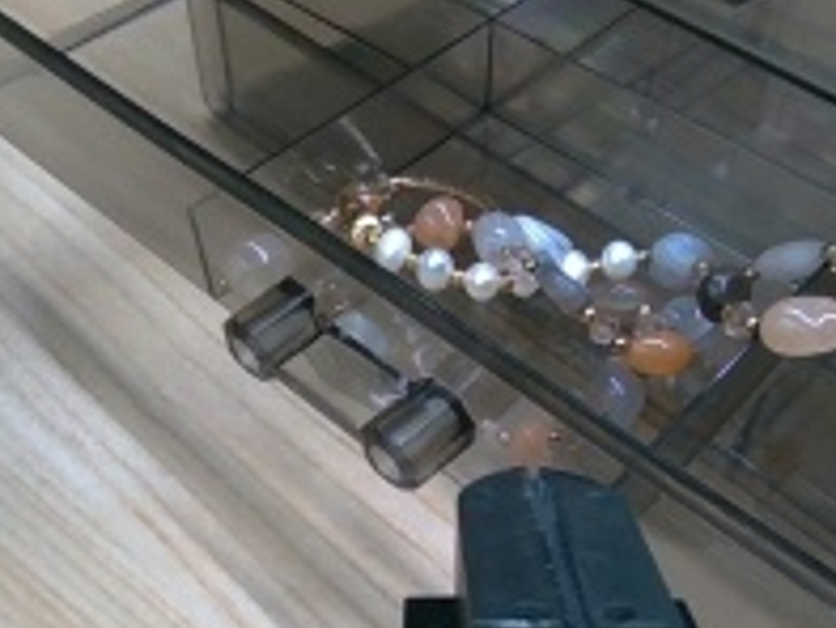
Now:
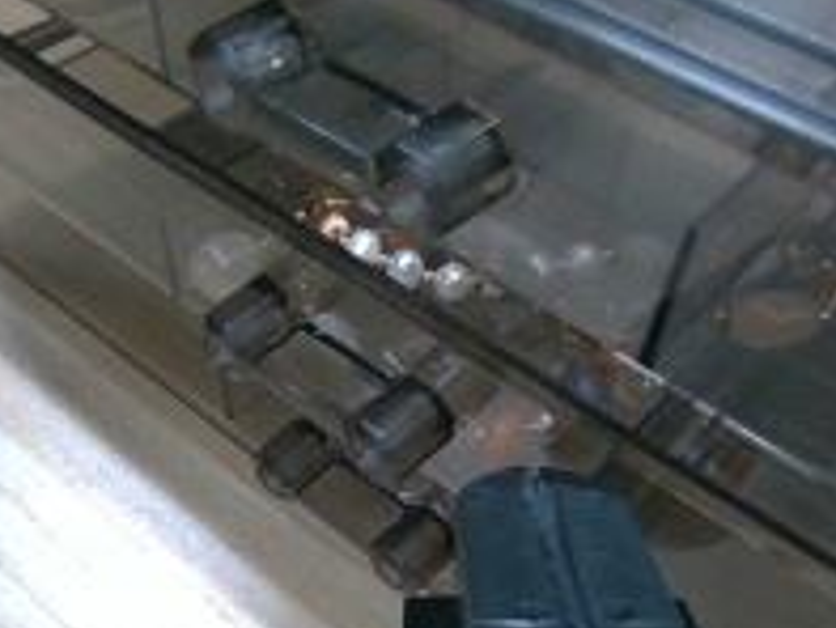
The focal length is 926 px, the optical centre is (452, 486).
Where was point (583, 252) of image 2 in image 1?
moved
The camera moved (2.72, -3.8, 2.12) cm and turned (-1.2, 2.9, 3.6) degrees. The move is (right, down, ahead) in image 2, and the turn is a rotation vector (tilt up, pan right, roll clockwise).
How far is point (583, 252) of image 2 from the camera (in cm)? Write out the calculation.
Match in image 1: it moved, so can't triangulate
Depth: about 8.8 cm
